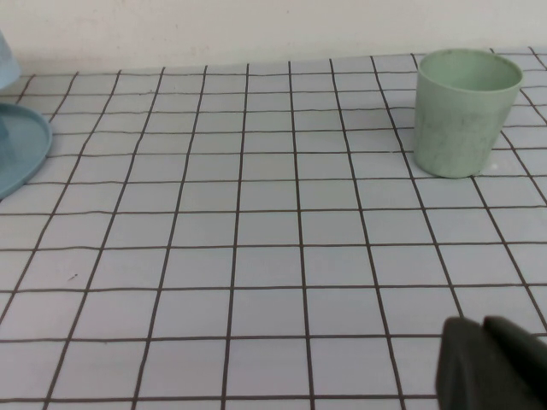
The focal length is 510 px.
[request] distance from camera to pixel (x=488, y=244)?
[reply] 14.0 inches
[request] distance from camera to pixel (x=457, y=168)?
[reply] 15.8 inches
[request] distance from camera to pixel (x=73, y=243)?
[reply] 14.0 inches
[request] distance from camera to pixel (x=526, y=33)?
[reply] 22.3 inches
